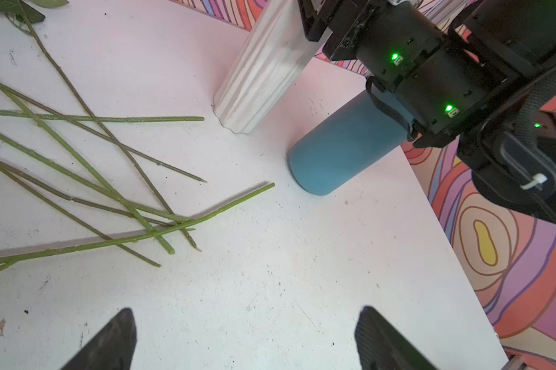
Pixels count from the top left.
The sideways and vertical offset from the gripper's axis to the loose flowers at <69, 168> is 18.1 cm left and 3.4 cm down.
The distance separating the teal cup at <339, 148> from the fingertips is 32.5 cm.
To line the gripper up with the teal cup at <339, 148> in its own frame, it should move 13.3 cm right and 5.7 cm down.
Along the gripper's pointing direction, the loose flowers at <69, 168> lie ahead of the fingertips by 18.5 cm.
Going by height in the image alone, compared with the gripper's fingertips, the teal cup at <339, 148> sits higher.
